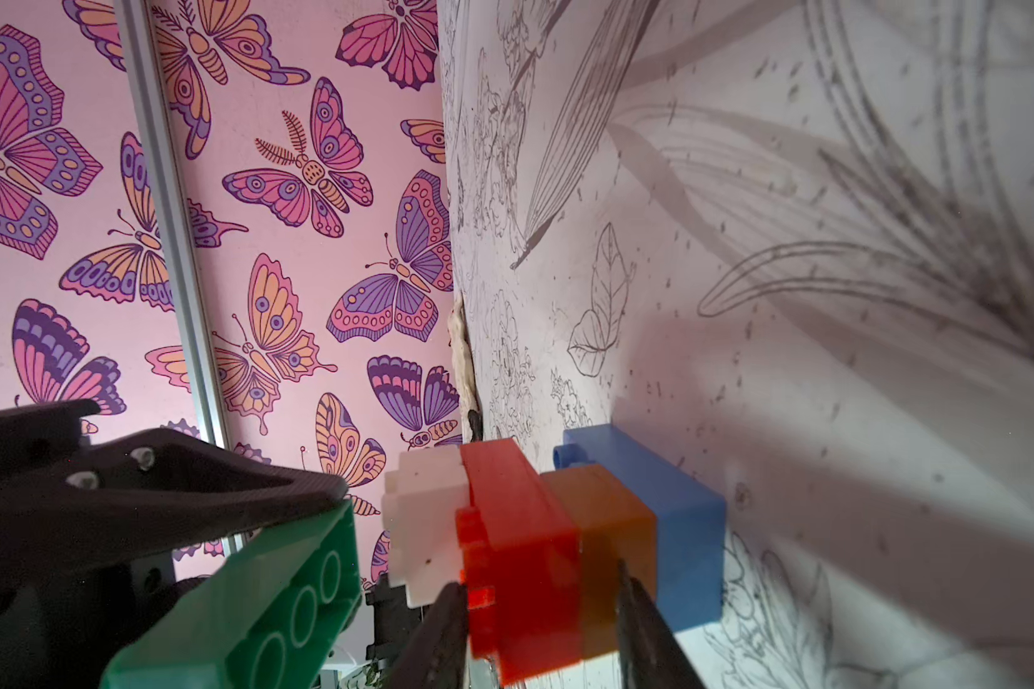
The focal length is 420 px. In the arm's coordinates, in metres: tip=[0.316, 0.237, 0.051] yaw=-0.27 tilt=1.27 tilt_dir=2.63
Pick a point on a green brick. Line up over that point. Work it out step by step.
Green brick: pixel (210, 683)
Where the gripper would land: (542, 605)
Error right in the picture ~ 0.002 m
Error up in the picture ~ 0.003 m
Picture right, in the arm's axes = (cos(yaw), sin(yaw)) = (cos(-0.27), sin(-0.27)) = (0.964, -0.267)
Picture up, in the arm's axes = (-sin(yaw), cos(yaw)) = (0.267, 0.964)
Move = error right * picture right + error up * picture up = 0.002 * (0.964, -0.267) + 0.003 * (0.267, 0.964) = (0.003, 0.002) m
Target = tip + move = (0.316, 0.237) + (0.003, 0.002) = (0.319, 0.239) m
Distance to move = sqrt(0.003**2 + 0.002**2) = 0.004 m
Already lined up (within 0.02 m)? 0.004 < 0.02, so yes
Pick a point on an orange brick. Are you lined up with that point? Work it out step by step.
Orange brick: pixel (614, 520)
Where the gripper would land: (542, 605)
Error right in the picture ~ 0.000 m
Error up in the picture ~ 0.018 m
Picture right, in the arm's axes = (cos(yaw), sin(yaw)) = (cos(-0.27), sin(-0.27)) = (0.964, -0.267)
Picture up, in the arm's axes = (-sin(yaw), cos(yaw)) = (0.267, 0.964)
Move = error right * picture right + error up * picture up = 0.000 * (0.964, -0.267) + 0.018 * (0.267, 0.964) = (0.005, 0.017) m
Target = tip + move = (0.316, 0.237) + (0.005, 0.017) = (0.321, 0.254) m
Distance to move = sqrt(0.005**2 + 0.017**2) = 0.018 m
Lined up (within 0.02 m)? 0.018 < 0.02, so yes
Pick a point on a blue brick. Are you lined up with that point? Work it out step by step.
Blue brick: pixel (689, 509)
Where the gripper would land: (542, 605)
Error right in the picture ~ 0.002 m
Error up in the picture ~ 0.017 m
Picture right, in the arm's axes = (cos(yaw), sin(yaw)) = (cos(-0.27), sin(-0.27)) = (0.964, -0.267)
Picture up, in the arm's axes = (-sin(yaw), cos(yaw)) = (0.267, 0.964)
Move = error right * picture right + error up * picture up = 0.002 * (0.964, -0.267) + 0.017 * (0.267, 0.964) = (0.006, 0.016) m
Target = tip + move = (0.316, 0.237) + (0.006, 0.016) = (0.322, 0.253) m
Distance to move = sqrt(0.006**2 + 0.016**2) = 0.017 m
Lined up (within 0.02 m)? 0.017 < 0.02, so yes
